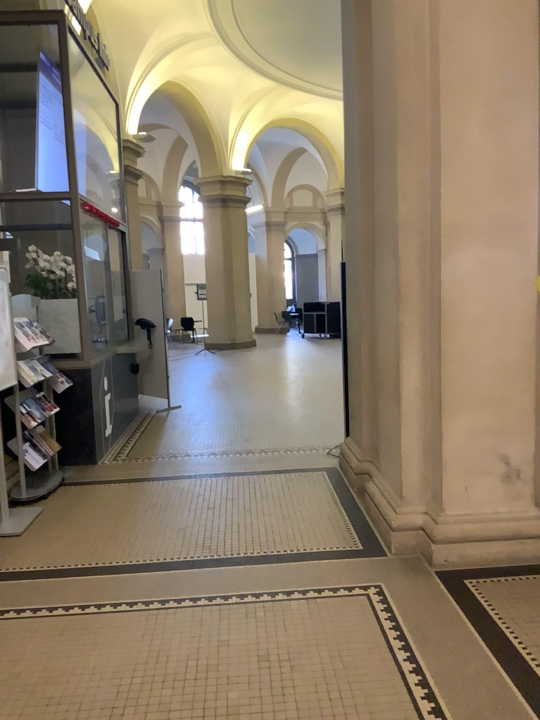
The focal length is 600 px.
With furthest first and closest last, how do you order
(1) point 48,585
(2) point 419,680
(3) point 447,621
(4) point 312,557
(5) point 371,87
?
(5) point 371,87
(4) point 312,557
(1) point 48,585
(3) point 447,621
(2) point 419,680

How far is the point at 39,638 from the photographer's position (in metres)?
2.74

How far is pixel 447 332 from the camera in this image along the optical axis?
129 inches

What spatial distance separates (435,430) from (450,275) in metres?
0.86

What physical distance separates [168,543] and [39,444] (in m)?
1.59

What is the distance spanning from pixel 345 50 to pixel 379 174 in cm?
85

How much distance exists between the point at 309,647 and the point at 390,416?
1.60 metres

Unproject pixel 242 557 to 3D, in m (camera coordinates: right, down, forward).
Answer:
(-0.16, 1.20, 3.50)

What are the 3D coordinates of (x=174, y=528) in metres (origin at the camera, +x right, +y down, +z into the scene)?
(-0.62, 1.17, 3.93)

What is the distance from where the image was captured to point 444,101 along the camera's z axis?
10.4 feet

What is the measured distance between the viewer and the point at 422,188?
3.30 meters

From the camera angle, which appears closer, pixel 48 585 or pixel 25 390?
pixel 48 585

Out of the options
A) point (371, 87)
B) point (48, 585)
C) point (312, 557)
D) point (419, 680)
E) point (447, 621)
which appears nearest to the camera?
point (419, 680)

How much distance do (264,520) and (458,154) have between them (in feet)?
8.43

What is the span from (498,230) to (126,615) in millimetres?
2762

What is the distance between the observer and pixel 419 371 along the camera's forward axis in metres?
3.38

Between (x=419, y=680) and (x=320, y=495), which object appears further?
(x=320, y=495)

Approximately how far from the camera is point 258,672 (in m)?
2.42

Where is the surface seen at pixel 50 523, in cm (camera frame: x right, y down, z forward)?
(-149, 117, 406)

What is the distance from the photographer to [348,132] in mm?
4090

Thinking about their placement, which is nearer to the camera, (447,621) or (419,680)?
(419,680)

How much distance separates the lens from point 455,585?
3.10 m

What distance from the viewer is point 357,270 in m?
4.57
